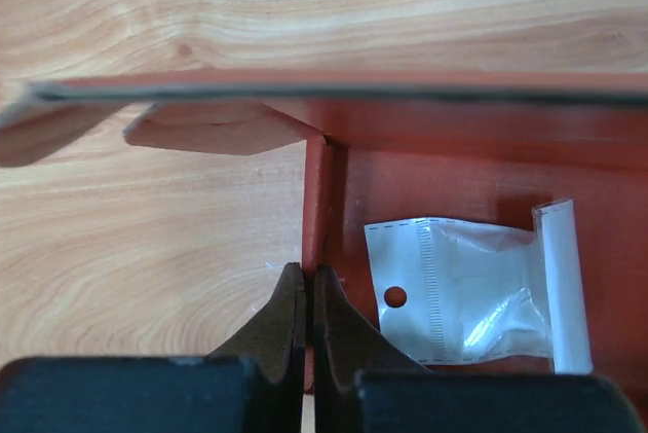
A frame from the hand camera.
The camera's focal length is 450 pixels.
Question: Rotating the image by a full turn, which half holds the small white plastic packet at <481, 280>, right or left?
Answer: Right.

Question: If this image were projected onto a see-through screen, is the box at <456, 145> on the left or right for viewers behind the screen?
Answer: Left.

Question: Which half of the frame is the worse place to drop a tool that must not touch the part of the box at <456, 145>, left or right?
Answer: Right.

Question: Is the small white plastic packet at <481, 280> closer to the image's left edge than to its right edge?
Answer: No.

